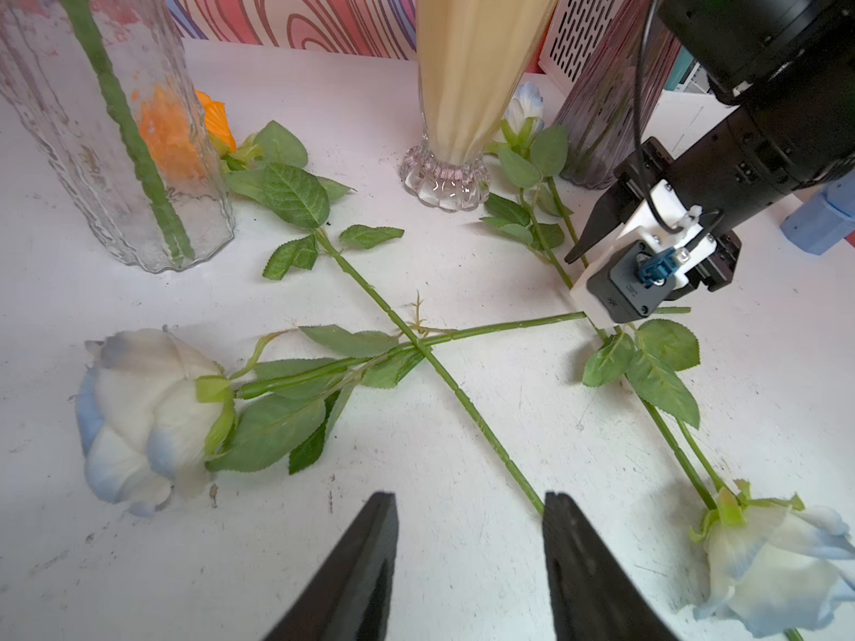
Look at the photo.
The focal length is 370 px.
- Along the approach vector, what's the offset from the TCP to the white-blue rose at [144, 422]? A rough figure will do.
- ~49 mm
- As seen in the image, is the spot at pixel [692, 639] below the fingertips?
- yes
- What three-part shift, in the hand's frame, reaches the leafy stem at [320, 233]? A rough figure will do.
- left by 113 mm, up by 5 mm, forward by 217 mm
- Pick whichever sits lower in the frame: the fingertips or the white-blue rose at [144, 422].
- the fingertips
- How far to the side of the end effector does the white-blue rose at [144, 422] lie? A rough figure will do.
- left by 128 mm
